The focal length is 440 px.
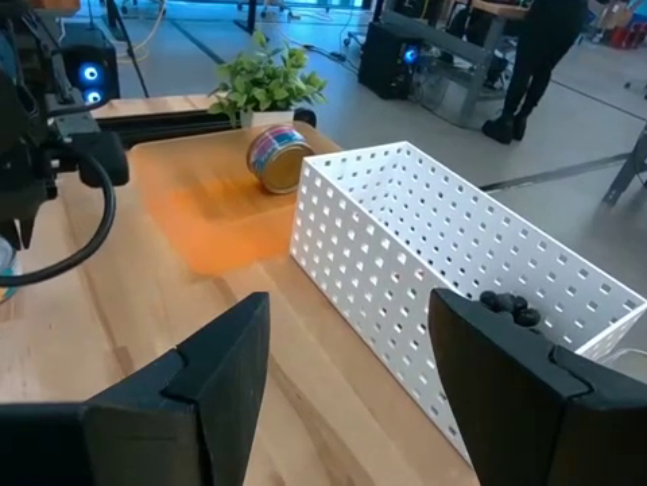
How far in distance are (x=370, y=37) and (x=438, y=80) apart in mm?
656

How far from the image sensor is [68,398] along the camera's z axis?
0.325 meters

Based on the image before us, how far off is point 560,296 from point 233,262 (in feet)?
1.039

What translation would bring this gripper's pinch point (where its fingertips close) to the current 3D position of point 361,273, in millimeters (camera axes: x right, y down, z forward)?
(25, 9, 281)

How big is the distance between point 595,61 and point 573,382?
6602 millimetres

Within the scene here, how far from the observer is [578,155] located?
3182mm

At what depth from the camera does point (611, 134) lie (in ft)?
12.117

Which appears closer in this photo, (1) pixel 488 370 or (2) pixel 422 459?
(1) pixel 488 370

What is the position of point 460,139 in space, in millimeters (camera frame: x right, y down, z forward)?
(954, -721, 3067)

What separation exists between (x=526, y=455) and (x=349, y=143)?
9.019 ft

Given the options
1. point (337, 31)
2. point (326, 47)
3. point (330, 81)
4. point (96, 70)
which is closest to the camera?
point (96, 70)

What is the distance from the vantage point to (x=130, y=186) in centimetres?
55.7

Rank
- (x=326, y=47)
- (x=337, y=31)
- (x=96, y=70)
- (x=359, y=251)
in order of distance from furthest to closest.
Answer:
(x=337, y=31) > (x=326, y=47) > (x=96, y=70) > (x=359, y=251)

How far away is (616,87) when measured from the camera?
15.654 ft

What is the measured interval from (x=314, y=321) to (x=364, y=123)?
2767mm

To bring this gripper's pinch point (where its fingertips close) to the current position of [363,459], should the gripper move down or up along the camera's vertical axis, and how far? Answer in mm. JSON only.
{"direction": "down", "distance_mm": 143}

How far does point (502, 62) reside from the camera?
10.562ft

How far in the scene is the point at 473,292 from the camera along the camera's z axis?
465mm

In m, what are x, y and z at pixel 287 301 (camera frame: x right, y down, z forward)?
(-0.036, 0.059, 0.442)

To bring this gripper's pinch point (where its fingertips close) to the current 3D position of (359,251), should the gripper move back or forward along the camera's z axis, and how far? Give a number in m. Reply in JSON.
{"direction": "forward", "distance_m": 0.277}

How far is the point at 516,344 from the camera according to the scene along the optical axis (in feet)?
0.248

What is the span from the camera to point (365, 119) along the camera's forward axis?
3099 mm

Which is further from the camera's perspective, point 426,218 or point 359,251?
point 426,218

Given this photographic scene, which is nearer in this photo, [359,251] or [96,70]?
[359,251]

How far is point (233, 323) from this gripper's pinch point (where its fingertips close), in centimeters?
3.6

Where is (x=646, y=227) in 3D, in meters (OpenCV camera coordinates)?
(1.826, -0.087, 2.483)

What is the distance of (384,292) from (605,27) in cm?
683.7
